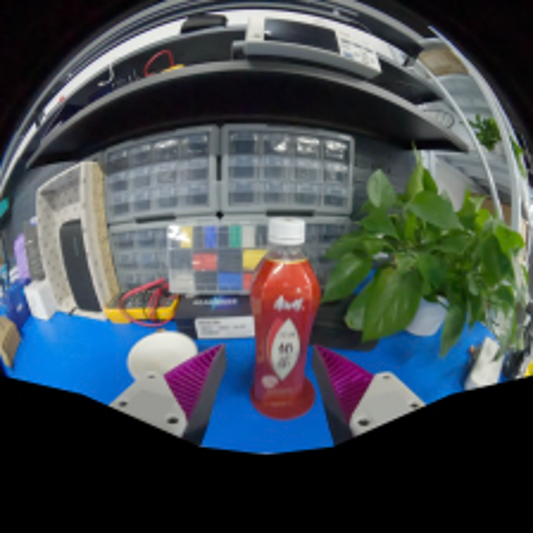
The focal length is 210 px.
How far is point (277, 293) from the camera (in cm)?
15.9
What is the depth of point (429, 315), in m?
0.289
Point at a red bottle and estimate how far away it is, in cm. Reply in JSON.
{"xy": [286, 296], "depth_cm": 15.9}
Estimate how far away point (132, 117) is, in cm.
28.3
